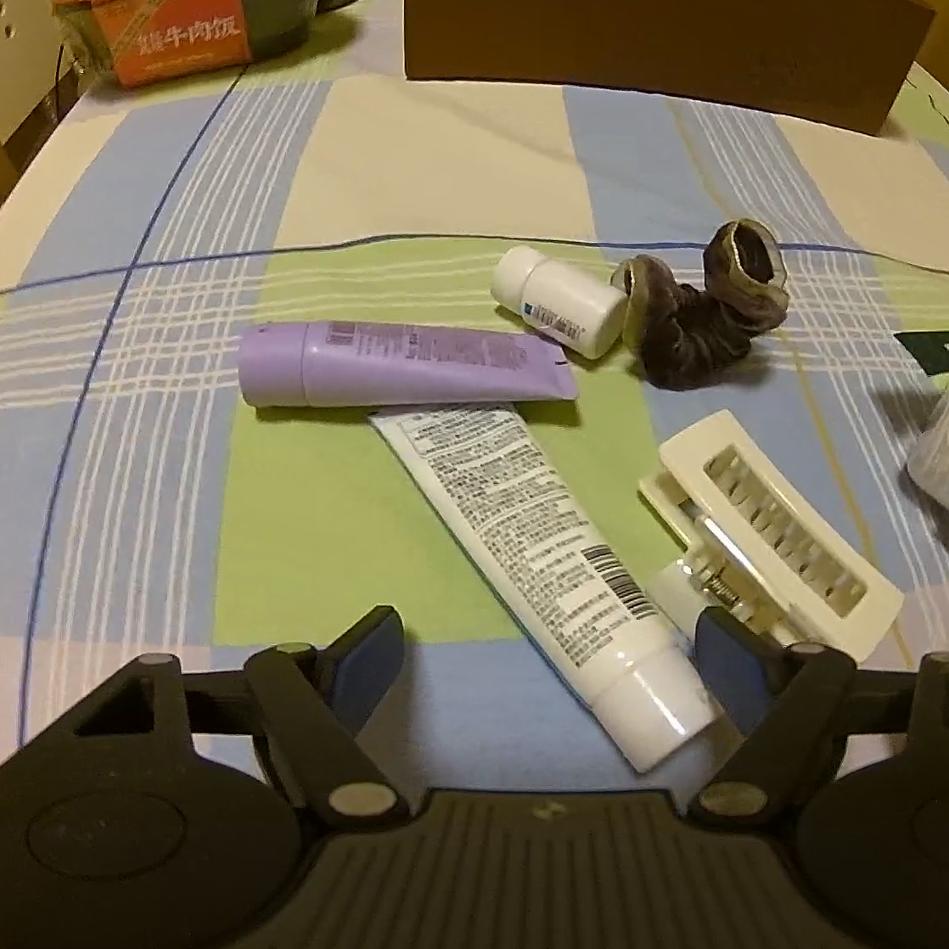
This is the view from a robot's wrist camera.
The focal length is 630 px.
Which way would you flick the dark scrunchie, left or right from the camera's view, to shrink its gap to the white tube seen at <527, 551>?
left
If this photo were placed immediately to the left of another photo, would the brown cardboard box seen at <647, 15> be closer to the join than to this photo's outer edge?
yes
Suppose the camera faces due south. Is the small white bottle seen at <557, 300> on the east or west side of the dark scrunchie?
east
